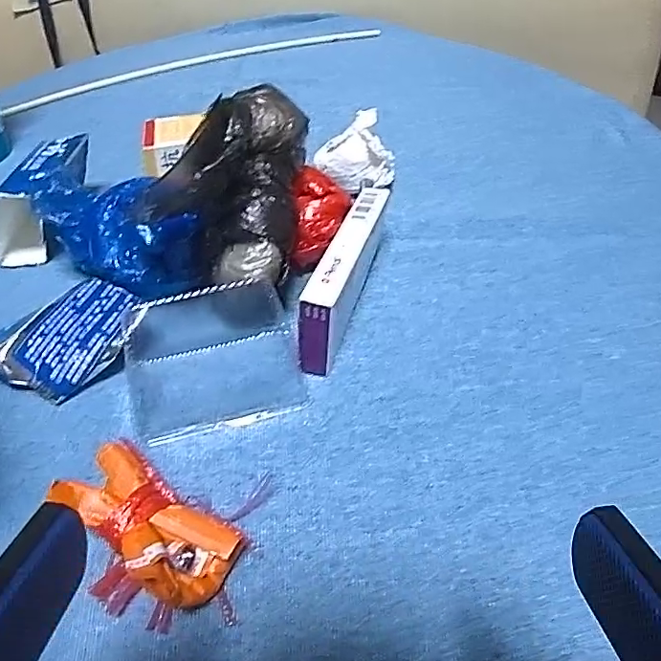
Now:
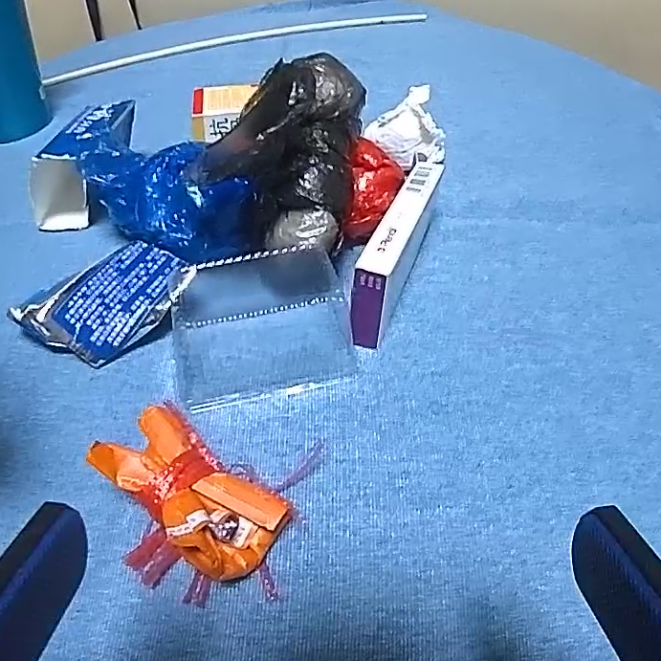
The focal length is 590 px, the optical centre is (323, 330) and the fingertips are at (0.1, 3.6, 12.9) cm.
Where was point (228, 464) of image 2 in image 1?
[184, 496]
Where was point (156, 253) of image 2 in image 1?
[110, 290]
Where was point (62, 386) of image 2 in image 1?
[25, 422]
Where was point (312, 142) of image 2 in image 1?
[254, 174]
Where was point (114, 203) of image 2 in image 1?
[69, 239]
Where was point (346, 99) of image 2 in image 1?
[287, 130]
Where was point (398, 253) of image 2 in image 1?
[342, 282]
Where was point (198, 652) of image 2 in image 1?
out of view
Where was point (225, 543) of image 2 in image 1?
[182, 573]
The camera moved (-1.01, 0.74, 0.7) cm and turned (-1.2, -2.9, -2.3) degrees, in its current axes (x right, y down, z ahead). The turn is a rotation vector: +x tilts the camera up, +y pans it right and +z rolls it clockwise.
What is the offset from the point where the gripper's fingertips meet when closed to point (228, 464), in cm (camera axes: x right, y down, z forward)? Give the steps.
In image 1: (184, 496)
Lens distortion: too large to triangulate
Estimated depth ≈ 22.8 cm
Right of the camera ≈ -3.8 cm
Down from the camera ≈ 5.3 cm
From the fingertips = (right, down, depth) - fingertips = (-3.8, 5.3, 22.8) - (0.1, 3.6, 12.9) = (-3.9, 1.7, 9.9) cm
Between the fingers? no
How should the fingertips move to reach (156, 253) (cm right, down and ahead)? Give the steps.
In image 1: (110, 290)
Lens distortion: small
Without the rotation = (110, 290) rotated by (1.2, 2.9, 2.3) degrees = (145, 271)
Shift in y = 271 - 253 = 18 px
Pixels from centre = 271 - 330 = -59 px
Depth = (focal length · move down - pixels from centre · move ahead) / shift = (590 · 0.74 - (-59) · 0.7) / 18 = (436.6 - (-41.3)) / 18 = 477.9 / 18 = 26.5 cm
Right of the camera ≈ -7.8 cm
Down from the camera ≈ -3.6 cm
From the fingertips = (right, down, depth) - fingertips = (-7.8, -3.6, 26.5) - (0.1, 3.6, 12.9) = (-7.9, -7.2, 13.6) cm
Between the fingers? no
